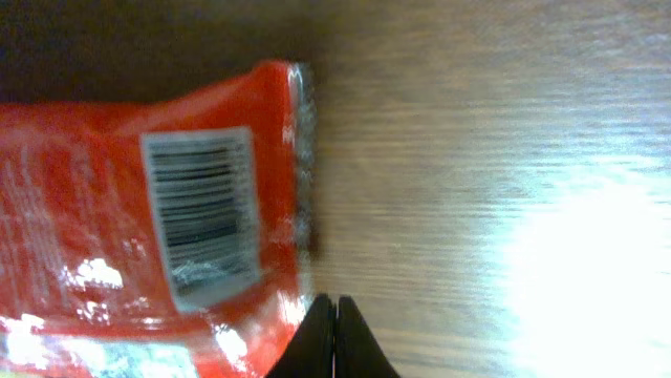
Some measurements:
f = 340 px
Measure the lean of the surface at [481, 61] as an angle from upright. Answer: 90°
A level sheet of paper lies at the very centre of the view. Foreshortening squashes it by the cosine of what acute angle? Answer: 29°
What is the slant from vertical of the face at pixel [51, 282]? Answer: 78°
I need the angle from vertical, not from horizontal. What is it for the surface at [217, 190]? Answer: 53°
